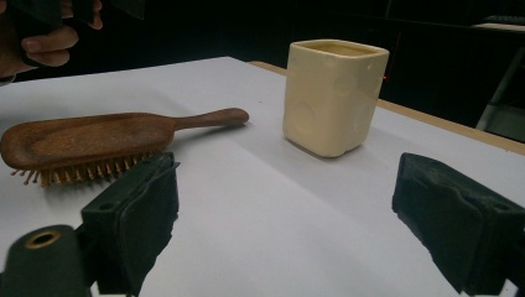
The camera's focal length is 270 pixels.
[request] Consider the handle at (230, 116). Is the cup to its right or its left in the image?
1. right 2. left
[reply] 1
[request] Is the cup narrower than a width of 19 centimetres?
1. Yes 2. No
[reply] 1
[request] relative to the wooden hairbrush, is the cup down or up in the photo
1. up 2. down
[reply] 1
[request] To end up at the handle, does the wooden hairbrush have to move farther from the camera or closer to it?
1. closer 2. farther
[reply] 2
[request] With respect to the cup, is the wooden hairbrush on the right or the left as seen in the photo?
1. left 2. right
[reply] 1
